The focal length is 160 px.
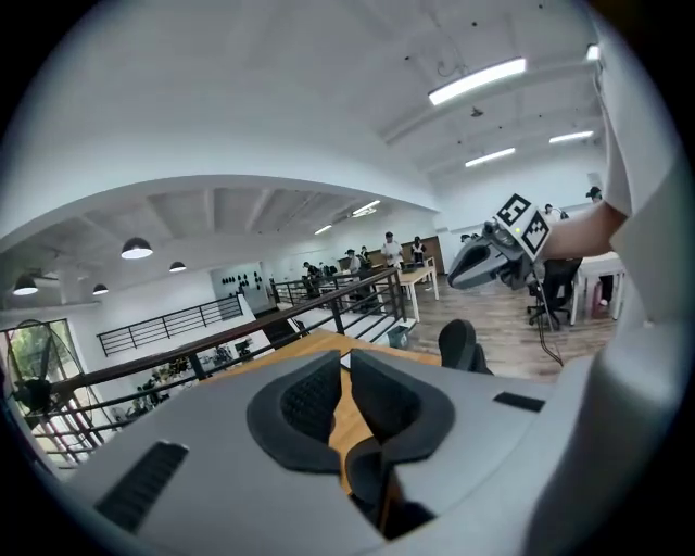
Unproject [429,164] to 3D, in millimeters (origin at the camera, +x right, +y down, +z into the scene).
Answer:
(2303, -3072, 3735)

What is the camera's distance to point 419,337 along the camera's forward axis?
2.19 metres

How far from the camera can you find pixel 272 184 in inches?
51.34

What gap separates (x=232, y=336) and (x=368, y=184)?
2.37 m

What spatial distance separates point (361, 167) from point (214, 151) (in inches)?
71.49

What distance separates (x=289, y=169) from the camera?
1321 millimetres

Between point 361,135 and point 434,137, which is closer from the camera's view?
point 361,135

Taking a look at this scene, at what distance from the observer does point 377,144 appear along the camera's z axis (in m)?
2.52

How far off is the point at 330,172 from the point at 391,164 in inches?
71.39

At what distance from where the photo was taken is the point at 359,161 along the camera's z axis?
2089mm

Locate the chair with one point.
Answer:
(457, 345)

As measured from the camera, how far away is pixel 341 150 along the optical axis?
1.85 metres

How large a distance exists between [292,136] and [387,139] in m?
2.23

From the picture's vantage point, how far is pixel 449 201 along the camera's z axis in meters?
4.40

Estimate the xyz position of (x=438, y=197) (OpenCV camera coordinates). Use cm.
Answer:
(296.1, -252.4, 457.6)

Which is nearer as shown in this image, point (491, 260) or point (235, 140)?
point (491, 260)

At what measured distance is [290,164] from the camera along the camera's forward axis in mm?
1328

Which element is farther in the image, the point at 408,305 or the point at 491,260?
the point at 408,305
